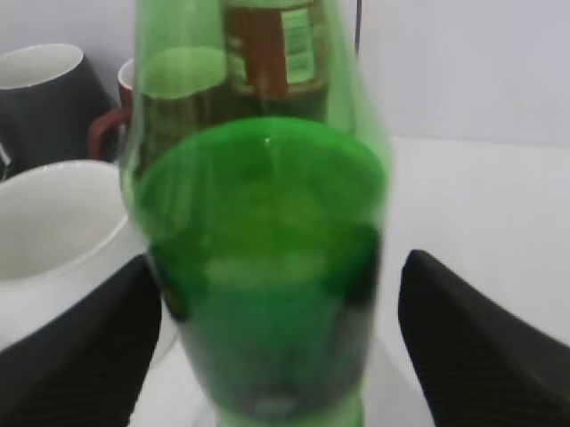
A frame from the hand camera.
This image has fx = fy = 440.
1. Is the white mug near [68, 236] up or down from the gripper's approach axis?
Down.
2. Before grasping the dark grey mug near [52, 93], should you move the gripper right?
No.
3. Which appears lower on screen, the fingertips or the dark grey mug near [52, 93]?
The fingertips.
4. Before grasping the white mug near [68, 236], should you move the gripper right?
No.
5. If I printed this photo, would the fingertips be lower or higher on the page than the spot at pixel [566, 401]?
Higher.
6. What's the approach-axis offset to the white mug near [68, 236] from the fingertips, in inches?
Approximately 4.3 inches.
